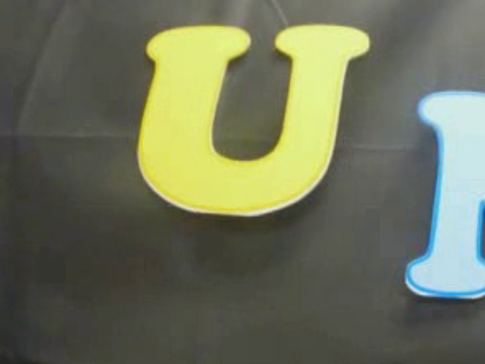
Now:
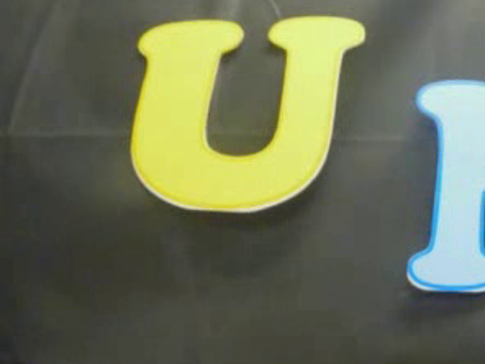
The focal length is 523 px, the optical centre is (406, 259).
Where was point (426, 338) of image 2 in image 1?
[424, 342]
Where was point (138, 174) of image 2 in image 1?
[144, 176]
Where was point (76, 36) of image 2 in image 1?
[85, 38]
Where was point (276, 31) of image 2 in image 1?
[282, 39]
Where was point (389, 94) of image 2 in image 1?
[391, 103]
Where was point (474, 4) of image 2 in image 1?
[476, 15]
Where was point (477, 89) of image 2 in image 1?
[478, 99]
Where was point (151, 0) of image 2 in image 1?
[160, 5]
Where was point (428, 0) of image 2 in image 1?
[432, 11]
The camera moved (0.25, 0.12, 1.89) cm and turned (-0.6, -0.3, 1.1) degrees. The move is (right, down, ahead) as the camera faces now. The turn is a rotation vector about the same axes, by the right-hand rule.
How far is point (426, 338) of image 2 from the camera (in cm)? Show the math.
Match in image 1: (424, 342)
Lens distortion: too large to triangulate
Depth by eye: about 72.9 cm
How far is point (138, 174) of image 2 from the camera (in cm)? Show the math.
Match in image 1: (144, 176)
Lens distortion: too large to triangulate
Depth by eye: about 70.5 cm
